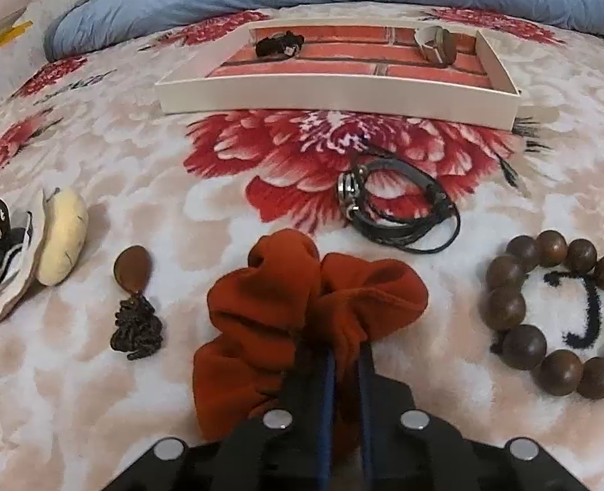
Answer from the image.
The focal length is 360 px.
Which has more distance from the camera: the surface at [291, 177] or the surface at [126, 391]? The surface at [291, 177], it's more distant.
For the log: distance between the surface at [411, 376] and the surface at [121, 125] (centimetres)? About 35.7 centimetres apart.
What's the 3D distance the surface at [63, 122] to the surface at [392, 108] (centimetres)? Roughly 44.1 centimetres in a straight line.
